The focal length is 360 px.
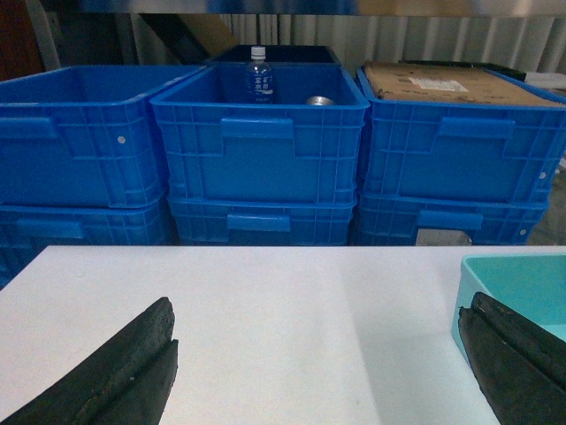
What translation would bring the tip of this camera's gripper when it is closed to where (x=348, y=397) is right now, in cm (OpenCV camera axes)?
(4.5, 14.8, 24.7)

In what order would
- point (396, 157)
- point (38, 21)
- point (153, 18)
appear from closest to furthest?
point (396, 157)
point (38, 21)
point (153, 18)

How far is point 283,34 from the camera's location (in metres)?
1.82

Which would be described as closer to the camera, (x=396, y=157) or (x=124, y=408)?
(x=124, y=408)

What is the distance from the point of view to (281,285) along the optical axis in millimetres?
490

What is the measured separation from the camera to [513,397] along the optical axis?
0.09 m

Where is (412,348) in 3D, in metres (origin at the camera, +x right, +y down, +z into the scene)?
(0.134, 0.141, 0.400)

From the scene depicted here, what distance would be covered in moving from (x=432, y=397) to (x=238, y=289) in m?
0.26

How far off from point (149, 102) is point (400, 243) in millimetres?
475

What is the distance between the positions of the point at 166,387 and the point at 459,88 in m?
0.75

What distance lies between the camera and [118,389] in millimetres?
73

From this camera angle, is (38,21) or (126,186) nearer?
(126,186)

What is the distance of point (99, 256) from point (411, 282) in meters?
0.46

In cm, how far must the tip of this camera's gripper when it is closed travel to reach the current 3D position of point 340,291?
39.0

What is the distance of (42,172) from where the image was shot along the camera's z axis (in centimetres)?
52.8

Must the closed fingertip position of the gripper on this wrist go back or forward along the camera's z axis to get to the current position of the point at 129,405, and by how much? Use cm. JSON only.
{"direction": "back", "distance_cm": 2.3}

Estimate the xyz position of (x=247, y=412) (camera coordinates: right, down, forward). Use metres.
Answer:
(-0.042, 0.178, 0.334)

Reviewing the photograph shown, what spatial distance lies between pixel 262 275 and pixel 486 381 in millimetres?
421

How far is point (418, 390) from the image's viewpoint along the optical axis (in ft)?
1.17

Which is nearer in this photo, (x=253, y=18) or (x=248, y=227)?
(x=248, y=227)

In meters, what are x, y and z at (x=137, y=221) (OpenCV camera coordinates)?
(-0.240, -0.001, 0.556)

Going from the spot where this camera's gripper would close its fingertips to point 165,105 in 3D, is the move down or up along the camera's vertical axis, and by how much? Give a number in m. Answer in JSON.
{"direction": "up", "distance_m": 0.187}

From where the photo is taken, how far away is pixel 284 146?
530 millimetres

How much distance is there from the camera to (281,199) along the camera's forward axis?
1.904ft

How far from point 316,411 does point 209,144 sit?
383mm

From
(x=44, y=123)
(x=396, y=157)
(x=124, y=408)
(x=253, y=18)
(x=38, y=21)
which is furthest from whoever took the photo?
(x=253, y=18)

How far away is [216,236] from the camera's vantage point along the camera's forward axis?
62.0 centimetres
